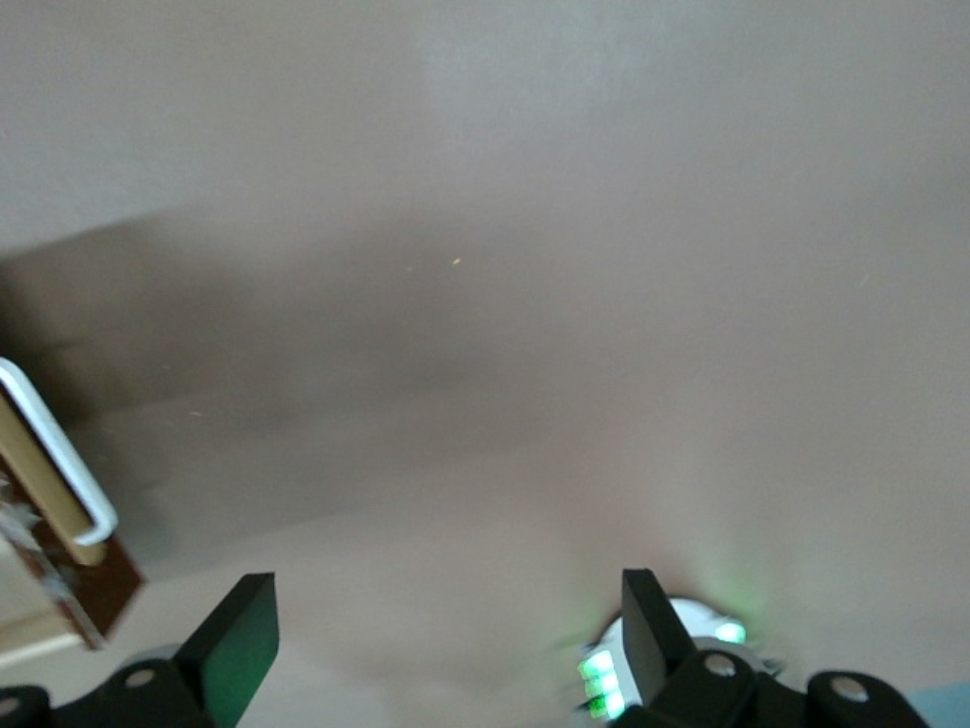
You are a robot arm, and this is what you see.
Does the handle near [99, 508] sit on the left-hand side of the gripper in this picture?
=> yes
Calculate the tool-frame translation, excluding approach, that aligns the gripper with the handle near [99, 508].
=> left 30.4 cm, down 9.2 cm
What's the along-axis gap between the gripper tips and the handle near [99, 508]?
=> approximately 30.4 cm
